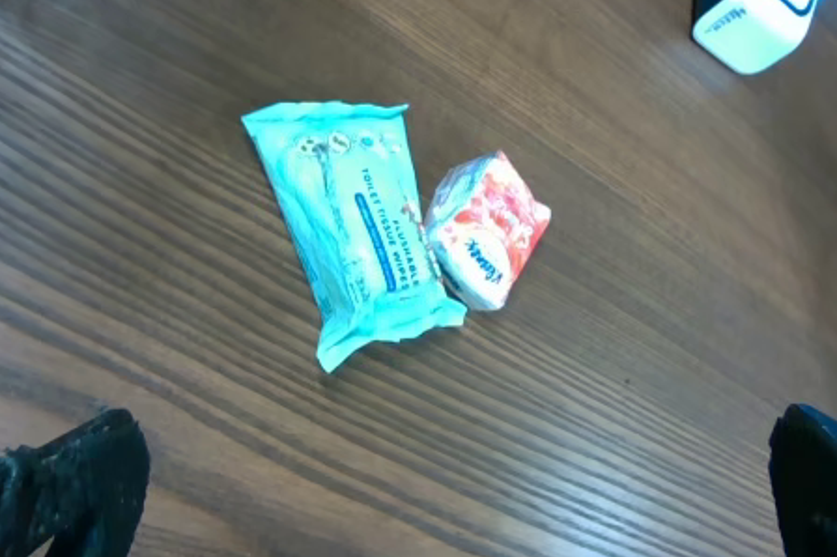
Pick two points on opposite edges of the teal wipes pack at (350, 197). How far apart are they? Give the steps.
Real size: about 11.9 cm
Edge pixels: (321, 104), (396, 341)
Size in the image = sqrt((396 - 321)^2 + (341 - 104)^2) = 249 px
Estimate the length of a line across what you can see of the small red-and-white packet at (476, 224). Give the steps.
Real size: about 6.0 cm
Edge pixels: (432, 200), (530, 254)
Size in the image = sqrt((530 - 432)^2 + (254 - 200)^2) = 112 px
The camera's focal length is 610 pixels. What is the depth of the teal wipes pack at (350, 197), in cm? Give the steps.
Depth = focal length * real size / size in the image = 610 * 11.9 / 249 = 29.2 cm
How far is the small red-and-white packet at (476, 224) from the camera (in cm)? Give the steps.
Depth = focal length * real size / size in the image = 610 * 6.0 / 112 = 32.7 cm
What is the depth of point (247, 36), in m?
0.306
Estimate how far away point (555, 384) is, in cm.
35.3
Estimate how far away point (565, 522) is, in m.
0.334
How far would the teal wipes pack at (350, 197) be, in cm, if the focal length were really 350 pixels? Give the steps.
Depth = focal length * real size / size in the image = 350 * 11.9 / 249 = 16.7 cm
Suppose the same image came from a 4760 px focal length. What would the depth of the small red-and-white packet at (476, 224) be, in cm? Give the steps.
Depth = focal length * real size / size in the image = 4760 * 6.0 / 112 = 255.0 cm
